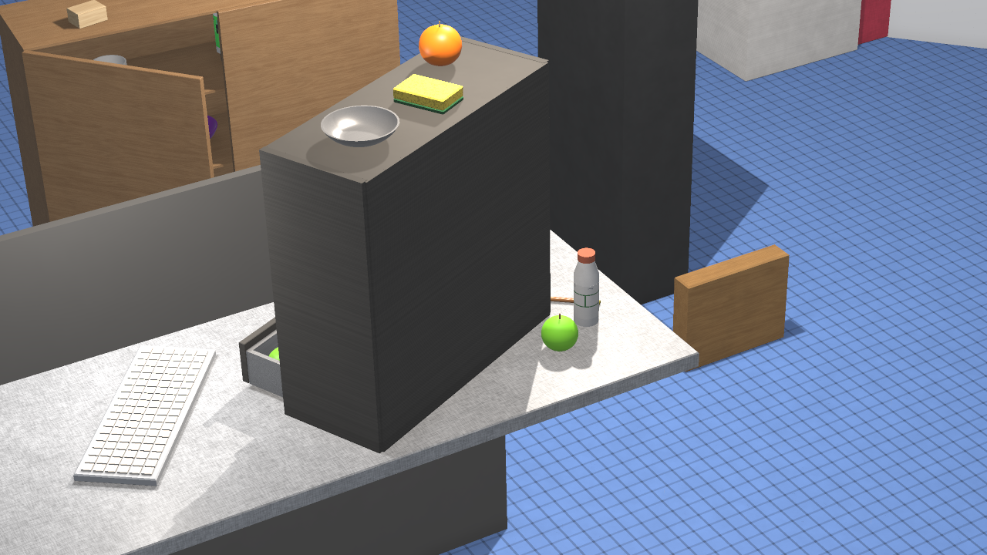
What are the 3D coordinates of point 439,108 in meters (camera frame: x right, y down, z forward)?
(-0.081, -0.255, 2.890)

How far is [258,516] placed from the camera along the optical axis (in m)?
2.866

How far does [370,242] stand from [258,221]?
74.0 centimetres

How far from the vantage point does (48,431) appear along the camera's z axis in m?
3.033

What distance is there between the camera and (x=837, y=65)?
6.087m

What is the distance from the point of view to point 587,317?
324.6cm

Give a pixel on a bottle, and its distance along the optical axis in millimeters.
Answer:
[586, 289], 3217 millimeters

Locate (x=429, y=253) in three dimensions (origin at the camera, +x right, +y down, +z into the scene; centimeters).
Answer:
(-9.7, -3.7, 291.1)

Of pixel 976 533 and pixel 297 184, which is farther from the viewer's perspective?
pixel 976 533

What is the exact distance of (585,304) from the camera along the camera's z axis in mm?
3233

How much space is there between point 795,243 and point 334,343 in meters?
2.490

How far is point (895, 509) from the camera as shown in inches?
164.43

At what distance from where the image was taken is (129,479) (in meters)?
2.903

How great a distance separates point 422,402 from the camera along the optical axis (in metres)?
3.021

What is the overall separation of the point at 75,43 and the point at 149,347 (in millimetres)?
1389

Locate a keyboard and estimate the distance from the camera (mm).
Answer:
(146, 416), 3032 mm

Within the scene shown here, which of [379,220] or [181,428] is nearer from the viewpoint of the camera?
[379,220]

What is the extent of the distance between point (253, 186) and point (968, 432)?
188.7cm

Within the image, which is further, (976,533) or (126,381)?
(976,533)
